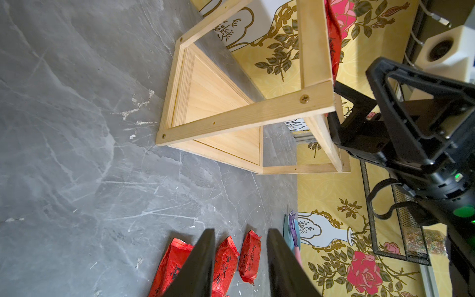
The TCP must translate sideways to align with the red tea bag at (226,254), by 0.023 meters left.
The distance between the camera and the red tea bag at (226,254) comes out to 0.310 meters.
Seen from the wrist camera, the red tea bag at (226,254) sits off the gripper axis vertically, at 0.224 meters down.
